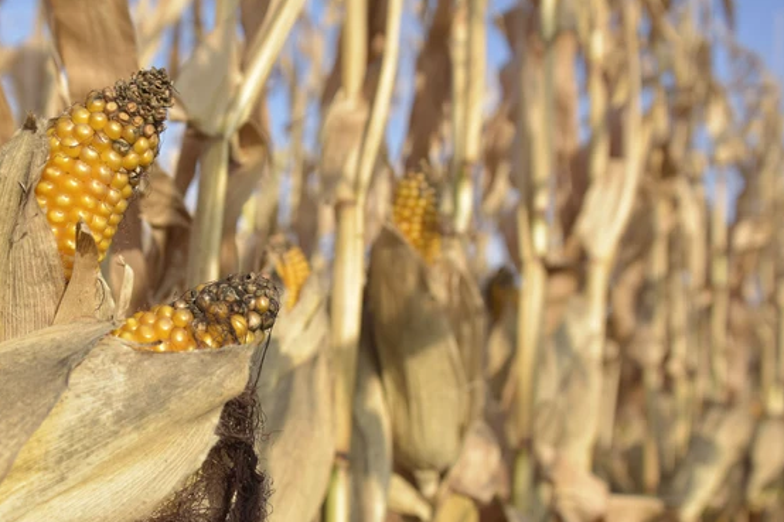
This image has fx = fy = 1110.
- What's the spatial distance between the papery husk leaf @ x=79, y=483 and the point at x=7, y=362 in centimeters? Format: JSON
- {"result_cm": 4.5}
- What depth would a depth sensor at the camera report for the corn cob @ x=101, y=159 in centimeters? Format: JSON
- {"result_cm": 41.8}
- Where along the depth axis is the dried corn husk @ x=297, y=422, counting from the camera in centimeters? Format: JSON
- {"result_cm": 56.0}
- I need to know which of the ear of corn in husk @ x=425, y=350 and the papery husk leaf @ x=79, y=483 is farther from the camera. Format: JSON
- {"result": "ear of corn in husk"}
